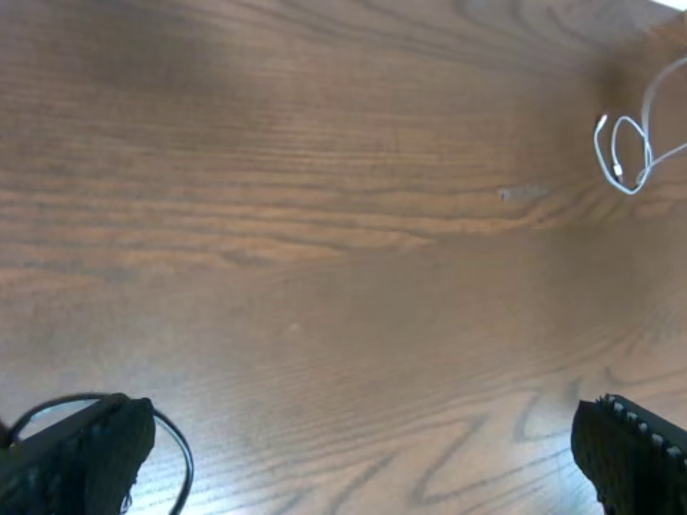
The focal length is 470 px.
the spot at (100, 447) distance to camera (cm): 8.2
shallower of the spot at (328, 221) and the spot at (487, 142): spot at (328, 221)
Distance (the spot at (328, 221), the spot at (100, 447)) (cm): 32.9
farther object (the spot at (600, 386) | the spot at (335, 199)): spot at (600, 386)
